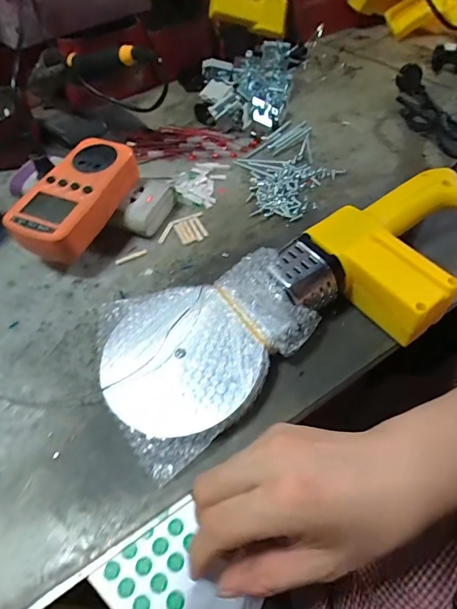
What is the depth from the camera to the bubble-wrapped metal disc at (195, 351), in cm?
30.0
